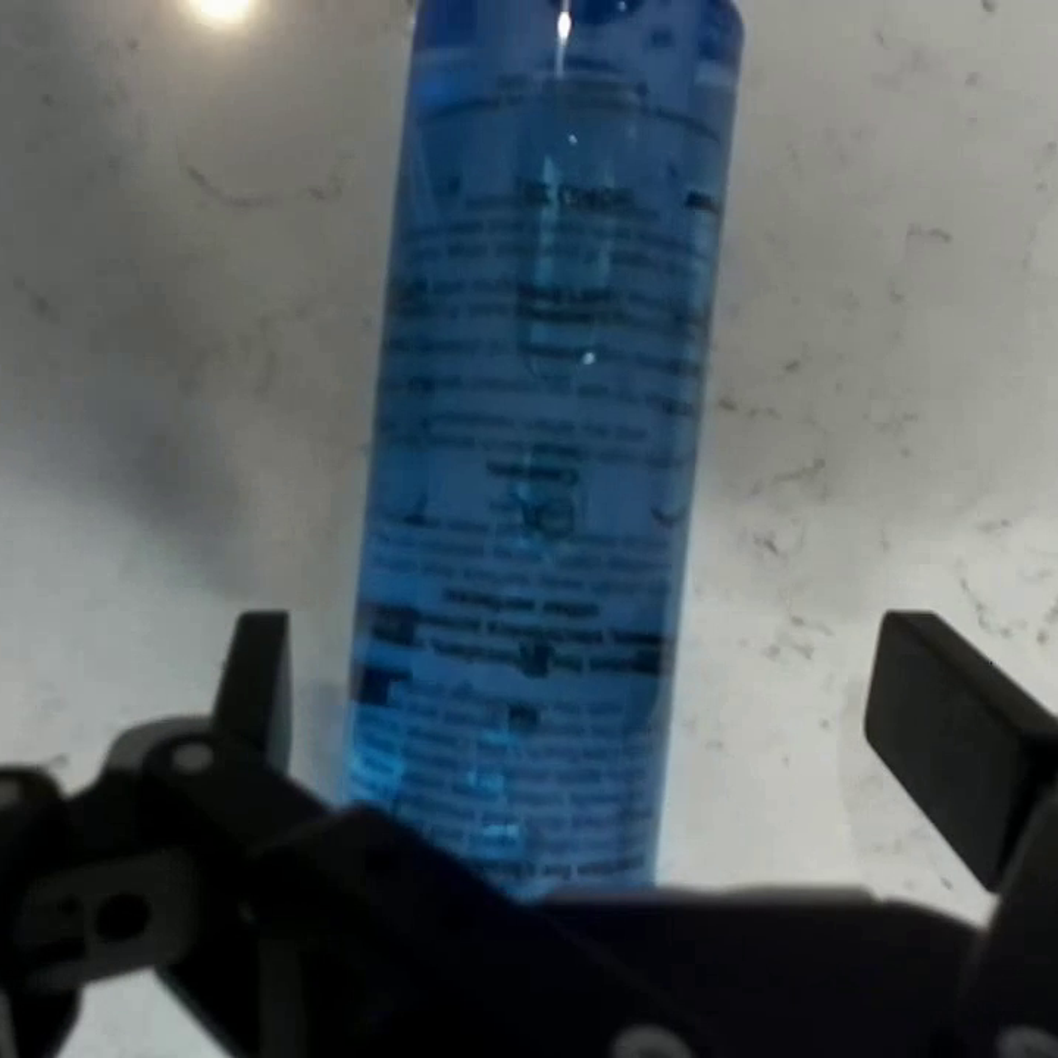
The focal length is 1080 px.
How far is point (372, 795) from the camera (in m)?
0.145
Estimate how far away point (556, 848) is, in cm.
13.7
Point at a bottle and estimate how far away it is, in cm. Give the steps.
Position in the image: (572, 93)
Edge pixels: (374, 422), (696, 456)
Size in pixels = sqrt((696 - 374)^2 + (456 - 422)^2) = 324 px
Real size: about 4.3 cm
Distance = focal length * real size / size in pixels = 1080 * 4.3 / 324 = 14.3 cm
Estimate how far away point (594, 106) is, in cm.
13.4
